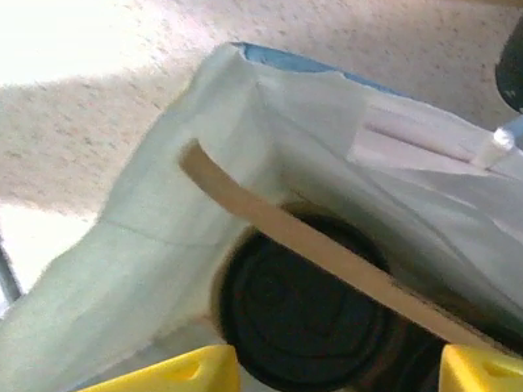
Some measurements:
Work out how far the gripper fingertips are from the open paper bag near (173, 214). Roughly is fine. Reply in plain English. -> From the end effector fingertips to the open paper bag near (173, 214) it is 0.08 metres.
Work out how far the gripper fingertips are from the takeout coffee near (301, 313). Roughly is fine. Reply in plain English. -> From the end effector fingertips to the takeout coffee near (301, 313) it is 0.16 metres.
